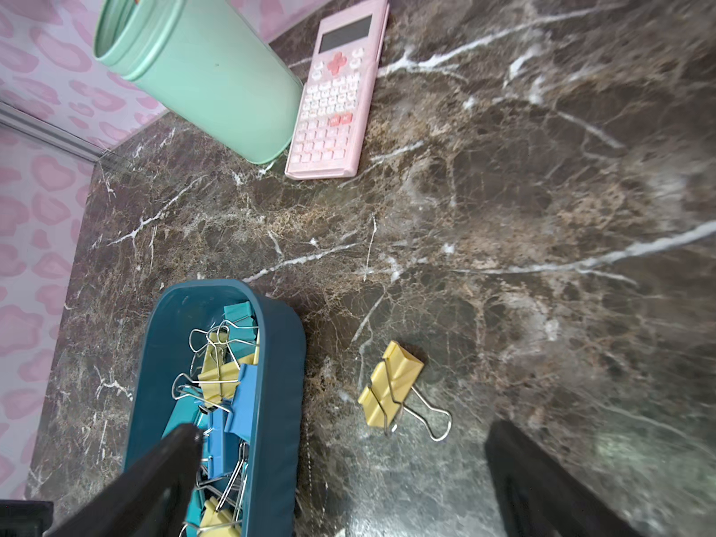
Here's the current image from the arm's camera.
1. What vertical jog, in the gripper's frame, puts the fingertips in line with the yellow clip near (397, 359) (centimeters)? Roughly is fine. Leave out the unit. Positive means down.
+5
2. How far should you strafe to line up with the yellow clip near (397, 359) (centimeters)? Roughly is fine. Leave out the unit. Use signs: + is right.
+4
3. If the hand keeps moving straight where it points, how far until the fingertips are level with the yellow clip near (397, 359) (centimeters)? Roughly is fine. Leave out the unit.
10
